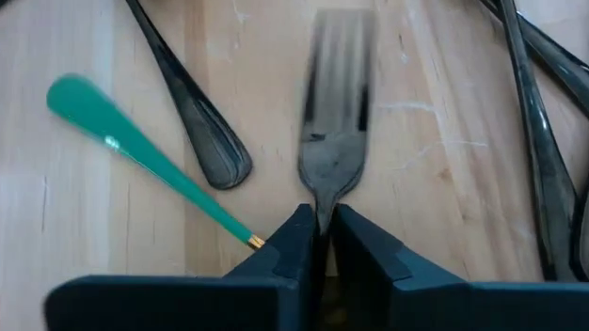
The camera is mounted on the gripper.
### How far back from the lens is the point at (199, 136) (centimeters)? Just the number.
9.8

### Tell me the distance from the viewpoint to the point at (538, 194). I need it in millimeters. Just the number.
87

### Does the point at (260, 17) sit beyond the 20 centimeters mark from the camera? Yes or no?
No

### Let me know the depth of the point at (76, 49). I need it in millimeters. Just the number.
109

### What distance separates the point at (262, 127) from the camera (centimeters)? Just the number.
10.0

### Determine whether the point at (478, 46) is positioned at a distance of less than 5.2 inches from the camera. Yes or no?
Yes

